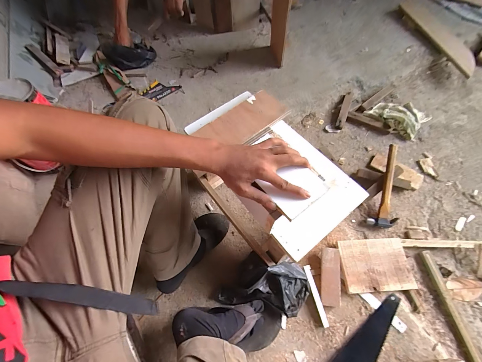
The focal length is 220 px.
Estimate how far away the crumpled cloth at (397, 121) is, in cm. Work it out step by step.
Edges: (366, 110), (413, 140)
Actual size parallel to the image plane ~ 22.5 cm
Apparent size = sqrt((413 - 366)**2 + (140 - 110)**2) = 56 px
Distance = focal length * actual size / apparent size = 220 * 22.5 / 56 = 88.4 cm
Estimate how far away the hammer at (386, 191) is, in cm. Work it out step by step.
Edges: (397, 145), (372, 225)
Actual size parallel to the image plane ~ 27.8 cm
Apparent size = sqrt((397 - 372)**2 + (225 - 145)**2) = 84 px
Distance = focal length * actual size / apparent size = 220 * 27.8 / 84 = 72.8 cm
